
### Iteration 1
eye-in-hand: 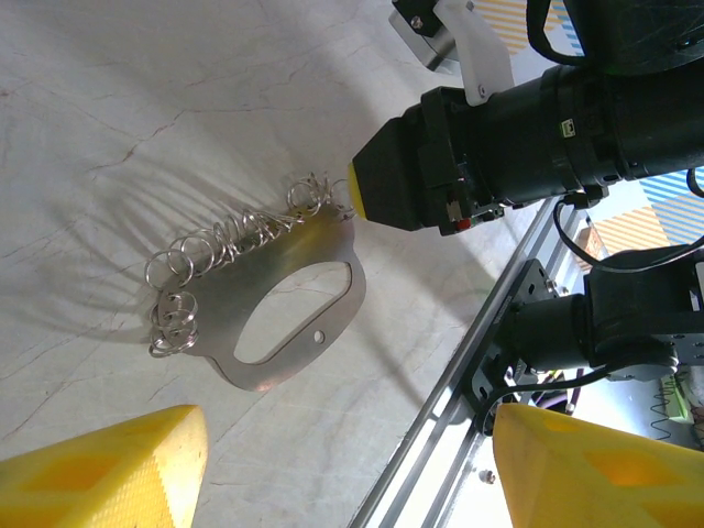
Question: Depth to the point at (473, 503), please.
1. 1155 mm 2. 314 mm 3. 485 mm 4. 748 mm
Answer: 2

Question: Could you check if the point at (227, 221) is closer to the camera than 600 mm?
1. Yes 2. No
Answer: 1

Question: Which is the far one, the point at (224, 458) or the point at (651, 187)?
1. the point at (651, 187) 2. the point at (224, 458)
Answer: 1


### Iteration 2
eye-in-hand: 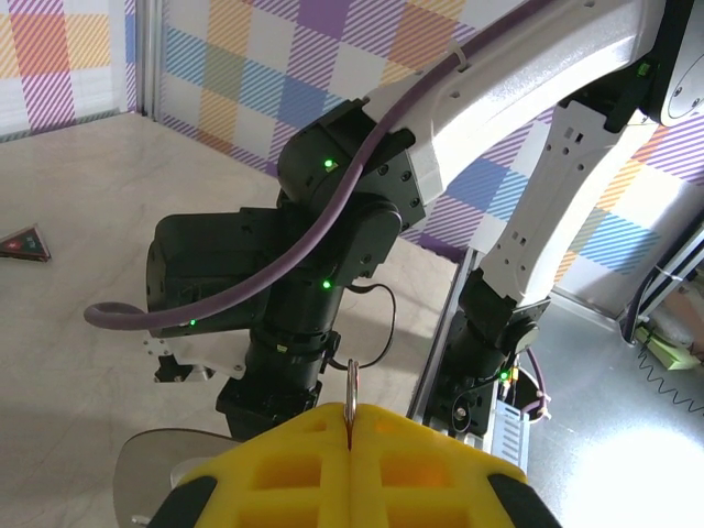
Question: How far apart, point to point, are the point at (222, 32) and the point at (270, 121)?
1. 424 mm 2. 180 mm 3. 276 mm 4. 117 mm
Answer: 2

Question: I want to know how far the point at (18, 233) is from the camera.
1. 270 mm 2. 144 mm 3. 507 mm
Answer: 3

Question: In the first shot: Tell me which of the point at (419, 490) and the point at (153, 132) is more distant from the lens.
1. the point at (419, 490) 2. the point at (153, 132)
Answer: 1

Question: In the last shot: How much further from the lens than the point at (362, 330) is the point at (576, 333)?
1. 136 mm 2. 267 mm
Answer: 1


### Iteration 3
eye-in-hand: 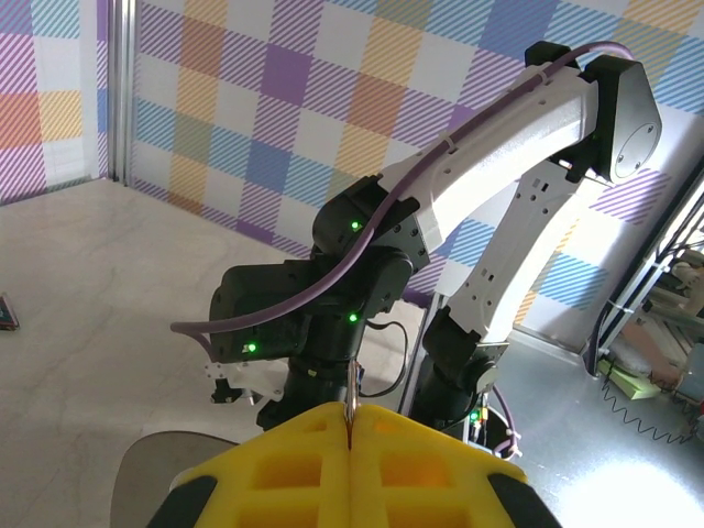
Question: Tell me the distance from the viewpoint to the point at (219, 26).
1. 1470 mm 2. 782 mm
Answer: 2


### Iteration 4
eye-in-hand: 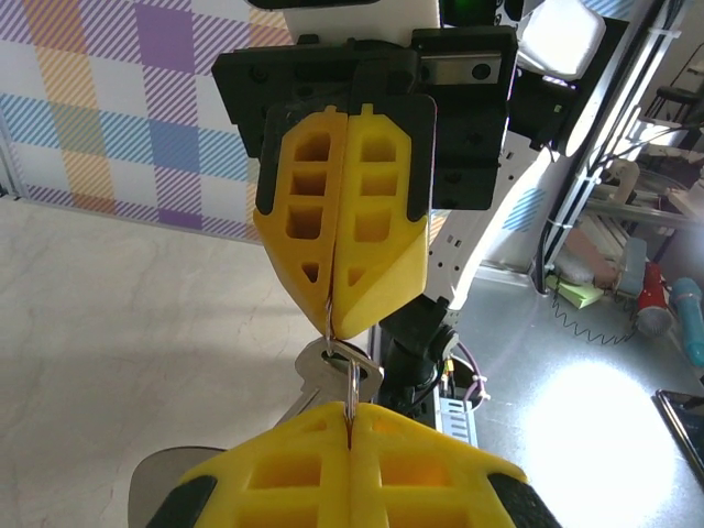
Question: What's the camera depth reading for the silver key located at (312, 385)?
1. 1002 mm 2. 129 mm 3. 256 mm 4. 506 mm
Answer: 2

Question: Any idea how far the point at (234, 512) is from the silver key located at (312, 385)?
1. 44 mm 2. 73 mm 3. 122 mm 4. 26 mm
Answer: 2

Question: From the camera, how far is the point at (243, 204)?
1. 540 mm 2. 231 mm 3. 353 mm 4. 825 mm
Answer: 4

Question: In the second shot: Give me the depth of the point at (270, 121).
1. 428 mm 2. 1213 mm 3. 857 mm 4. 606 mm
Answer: 3

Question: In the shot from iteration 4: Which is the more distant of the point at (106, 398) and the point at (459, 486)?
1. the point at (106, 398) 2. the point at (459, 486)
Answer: 1

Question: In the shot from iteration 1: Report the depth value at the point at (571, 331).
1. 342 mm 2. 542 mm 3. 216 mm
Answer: 1

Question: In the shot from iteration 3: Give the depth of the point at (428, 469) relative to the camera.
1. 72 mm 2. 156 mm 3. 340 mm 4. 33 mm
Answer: 1

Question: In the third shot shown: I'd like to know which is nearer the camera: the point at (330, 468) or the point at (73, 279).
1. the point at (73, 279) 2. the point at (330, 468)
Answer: 2

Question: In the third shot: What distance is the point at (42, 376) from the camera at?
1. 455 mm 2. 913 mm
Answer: 1

